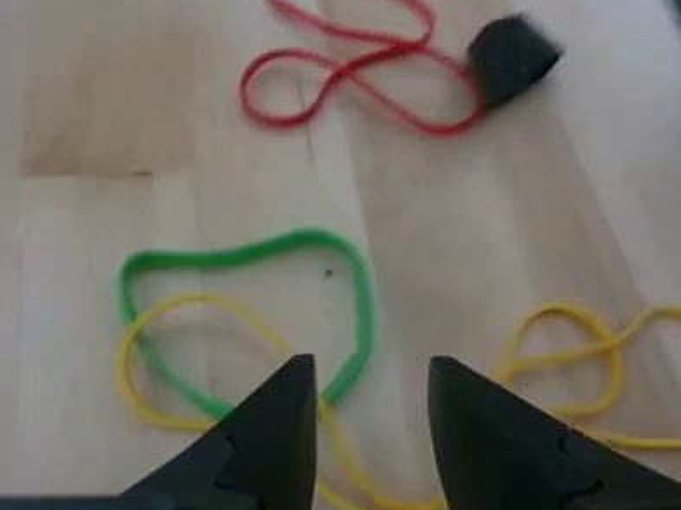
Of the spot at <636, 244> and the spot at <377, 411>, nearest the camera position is the spot at <377, 411>.
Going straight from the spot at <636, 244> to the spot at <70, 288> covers 6 in.
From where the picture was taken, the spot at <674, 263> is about 7 in away.
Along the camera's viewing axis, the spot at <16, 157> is 6 in out.
